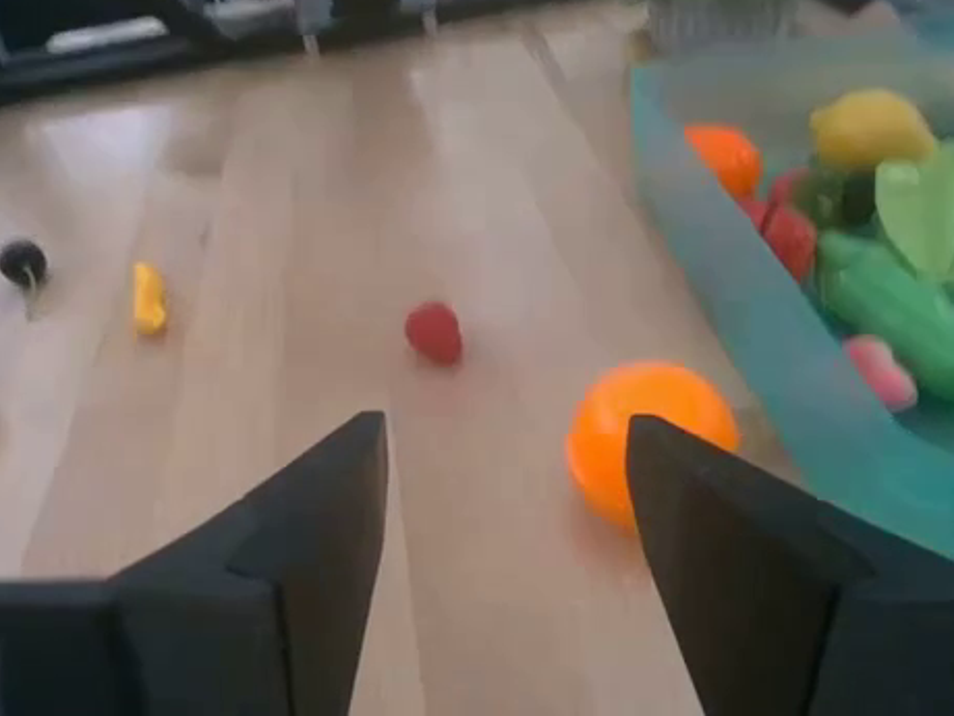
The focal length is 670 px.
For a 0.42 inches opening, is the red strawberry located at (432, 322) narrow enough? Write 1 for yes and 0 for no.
0
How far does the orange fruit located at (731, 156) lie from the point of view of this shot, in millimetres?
Depth: 321 millimetres.
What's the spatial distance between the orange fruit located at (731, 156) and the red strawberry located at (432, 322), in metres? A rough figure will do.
Roughly 0.17 metres.
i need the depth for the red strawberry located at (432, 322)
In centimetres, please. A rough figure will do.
Roughly 29 centimetres.
